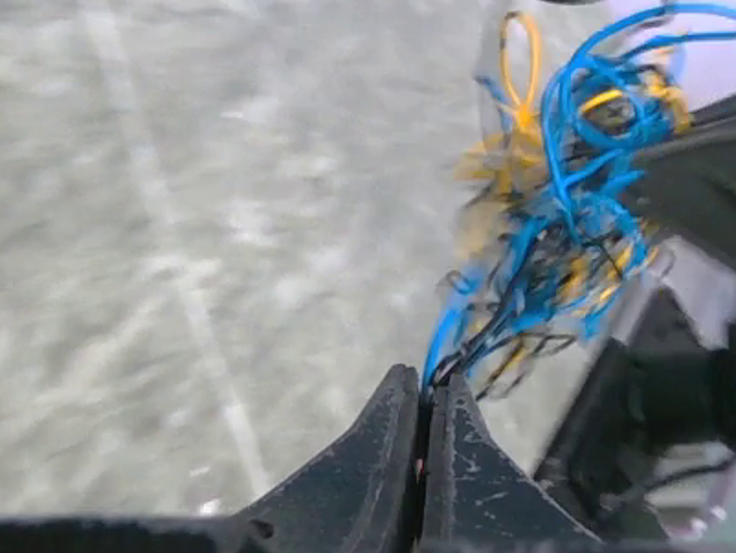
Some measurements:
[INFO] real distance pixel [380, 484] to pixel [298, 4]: 36 cm
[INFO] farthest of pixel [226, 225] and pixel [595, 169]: pixel [226, 225]
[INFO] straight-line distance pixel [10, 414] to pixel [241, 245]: 12 cm
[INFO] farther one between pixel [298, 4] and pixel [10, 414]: pixel [298, 4]
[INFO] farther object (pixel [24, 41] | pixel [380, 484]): pixel [24, 41]
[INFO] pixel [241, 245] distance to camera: 36 cm
